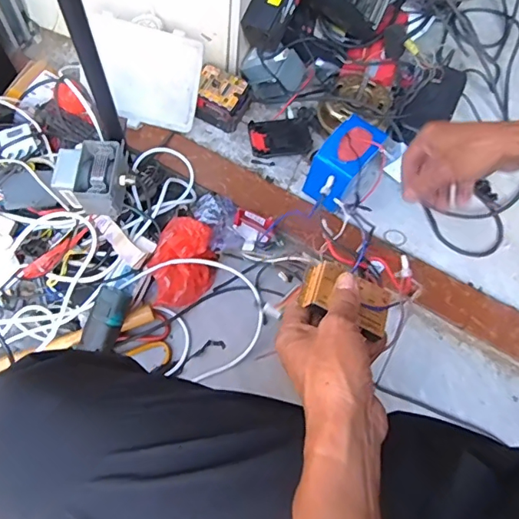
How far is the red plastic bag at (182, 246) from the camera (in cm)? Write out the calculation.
Edge pixels: (180, 216), (180, 308)
Actual size ≈ 15.3 cm
Size in the image = 308 - 216 = 92 px
Focal length ≈ 480 px
Depth = focal length · actual size / size in the image = 480 · 15.3 / 92 = 79.8 cm
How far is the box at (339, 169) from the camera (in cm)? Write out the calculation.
Edge pixels: (368, 123), (312, 200)
Actual size ≈ 16.1 cm
Size in the image = √((368 - 312)² + (200 - 123)²) = 95 px
Depth = focal length · actual size / size in the image = 480 · 16.1 / 95 = 81.3 cm
